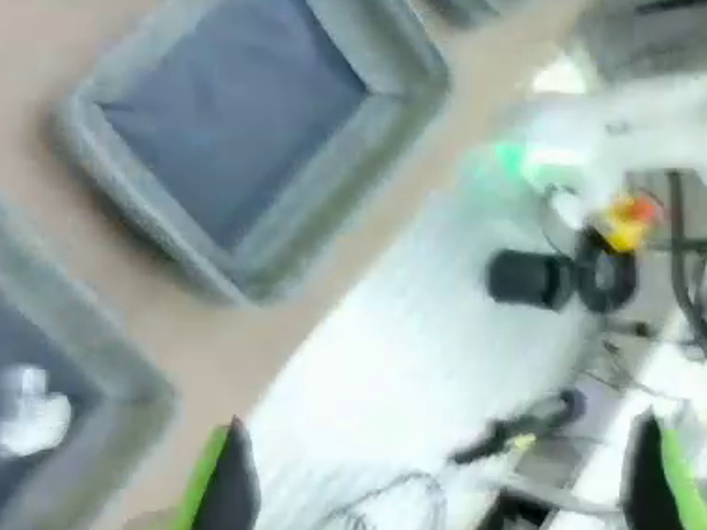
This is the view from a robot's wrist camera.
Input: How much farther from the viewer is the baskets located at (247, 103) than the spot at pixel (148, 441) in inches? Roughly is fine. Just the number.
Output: 4
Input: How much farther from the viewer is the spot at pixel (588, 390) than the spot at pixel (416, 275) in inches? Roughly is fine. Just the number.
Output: 7
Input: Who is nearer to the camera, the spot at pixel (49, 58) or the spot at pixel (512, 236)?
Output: spot at pixel (49, 58)
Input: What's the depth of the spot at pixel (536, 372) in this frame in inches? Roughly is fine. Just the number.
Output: 40
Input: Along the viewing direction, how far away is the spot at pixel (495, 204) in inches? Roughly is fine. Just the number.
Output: 37
